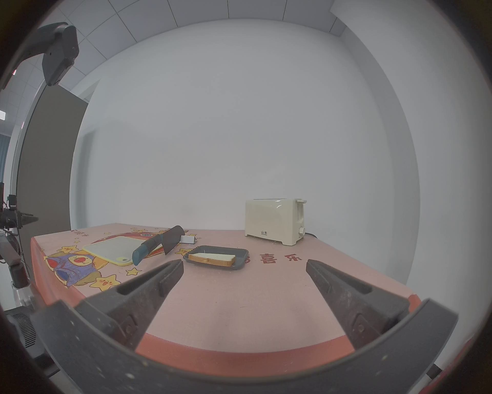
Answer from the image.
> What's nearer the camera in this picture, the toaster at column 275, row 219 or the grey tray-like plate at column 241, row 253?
The grey tray-like plate.
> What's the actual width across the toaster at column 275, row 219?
150 mm.
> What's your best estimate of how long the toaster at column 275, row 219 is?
234 mm.
